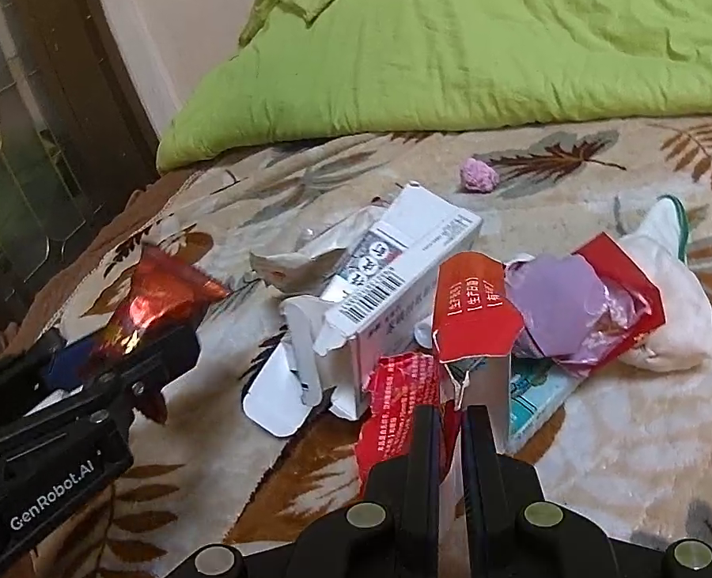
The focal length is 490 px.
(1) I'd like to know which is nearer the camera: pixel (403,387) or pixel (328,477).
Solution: pixel (403,387)
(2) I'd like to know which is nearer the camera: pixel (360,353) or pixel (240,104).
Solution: pixel (360,353)
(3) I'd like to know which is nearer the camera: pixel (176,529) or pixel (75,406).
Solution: pixel (75,406)
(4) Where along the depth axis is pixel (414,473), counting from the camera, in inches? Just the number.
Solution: 3.6
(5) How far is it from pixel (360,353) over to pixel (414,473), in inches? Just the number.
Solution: 4.8
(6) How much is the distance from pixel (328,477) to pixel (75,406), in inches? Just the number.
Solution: 4.9
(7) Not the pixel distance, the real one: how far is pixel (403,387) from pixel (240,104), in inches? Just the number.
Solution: 22.6
